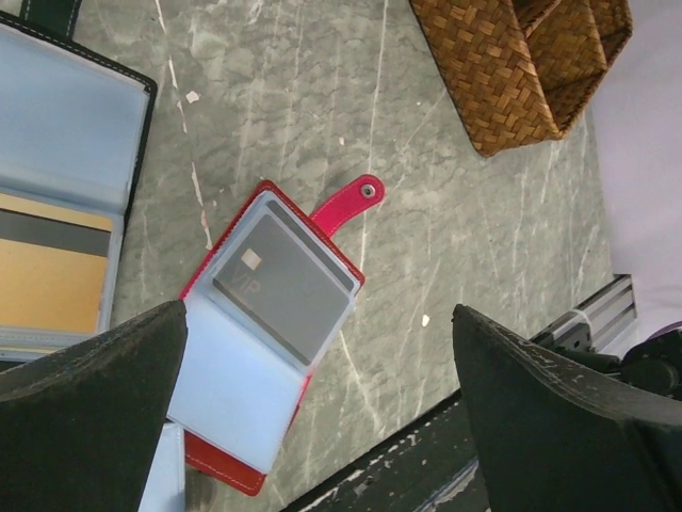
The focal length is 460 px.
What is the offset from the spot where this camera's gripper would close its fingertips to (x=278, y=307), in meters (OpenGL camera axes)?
(-0.030, -0.013, -0.127)

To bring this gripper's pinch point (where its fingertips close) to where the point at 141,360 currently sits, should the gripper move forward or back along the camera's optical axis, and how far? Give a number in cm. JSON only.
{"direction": "back", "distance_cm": 3.5}

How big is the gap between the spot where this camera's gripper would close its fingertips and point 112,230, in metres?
0.125

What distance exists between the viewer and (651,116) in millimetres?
630

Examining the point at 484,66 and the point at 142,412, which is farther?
the point at 484,66

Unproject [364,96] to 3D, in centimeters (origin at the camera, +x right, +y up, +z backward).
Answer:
(1.8, 12.0, -34.8)

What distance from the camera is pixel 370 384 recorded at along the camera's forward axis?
0.339m

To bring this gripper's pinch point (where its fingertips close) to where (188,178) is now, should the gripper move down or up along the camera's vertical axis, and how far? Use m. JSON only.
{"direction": "up", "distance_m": 0.061}

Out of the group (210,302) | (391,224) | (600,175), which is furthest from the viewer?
(600,175)

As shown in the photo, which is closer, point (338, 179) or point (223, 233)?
point (223, 233)

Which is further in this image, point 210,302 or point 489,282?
point 489,282

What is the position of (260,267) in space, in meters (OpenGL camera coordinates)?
(-0.047, -0.007, -0.269)

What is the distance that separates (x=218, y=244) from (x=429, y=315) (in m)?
0.199

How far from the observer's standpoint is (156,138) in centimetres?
24.5

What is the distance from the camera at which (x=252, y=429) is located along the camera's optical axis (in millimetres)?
254

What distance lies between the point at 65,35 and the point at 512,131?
1.113ft

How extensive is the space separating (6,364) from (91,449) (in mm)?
133

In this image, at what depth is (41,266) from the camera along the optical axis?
19.6cm

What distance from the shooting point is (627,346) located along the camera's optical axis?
2.216 feet

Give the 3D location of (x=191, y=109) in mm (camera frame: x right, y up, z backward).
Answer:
(-84, 82, -258)

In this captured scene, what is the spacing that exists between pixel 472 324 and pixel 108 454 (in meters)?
0.095

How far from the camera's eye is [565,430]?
7.6cm

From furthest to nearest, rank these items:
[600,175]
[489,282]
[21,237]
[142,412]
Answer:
[600,175], [489,282], [21,237], [142,412]

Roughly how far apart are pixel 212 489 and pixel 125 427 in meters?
0.177

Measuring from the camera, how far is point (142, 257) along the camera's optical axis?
23.7 centimetres

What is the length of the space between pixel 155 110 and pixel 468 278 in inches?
11.79

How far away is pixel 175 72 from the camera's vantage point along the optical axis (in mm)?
253
